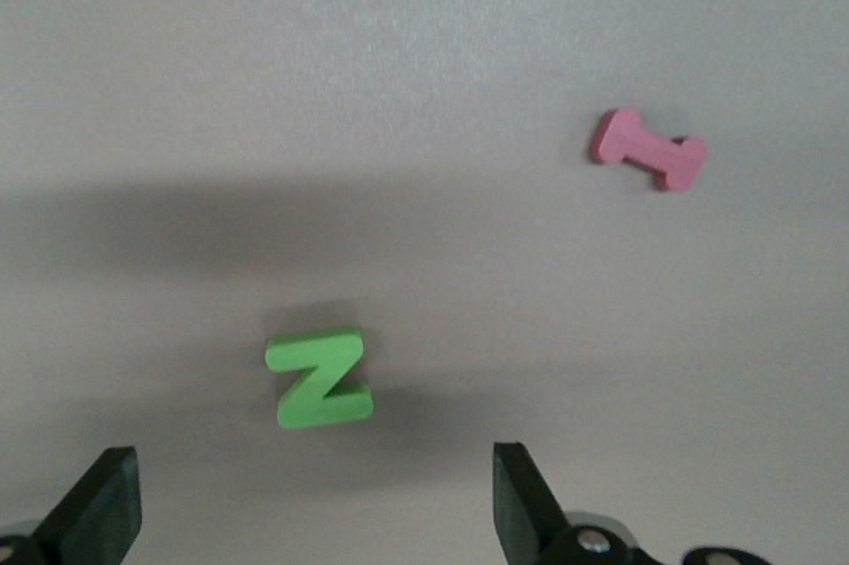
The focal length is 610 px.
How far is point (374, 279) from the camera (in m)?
0.194
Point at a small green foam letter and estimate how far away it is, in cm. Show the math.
Pixel: (317, 400)
Edge pixels: (312, 333), (325, 424)
Size in pixels = sqrt((325 - 312)^2 + (424 - 333)^2) = 92 px
Actual size ≈ 3.1 cm
Distance = focal length * actual size / size in pixels = 610 * 3.1 / 92 = 20.6 cm
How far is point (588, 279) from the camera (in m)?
0.196
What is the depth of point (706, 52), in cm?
18.3
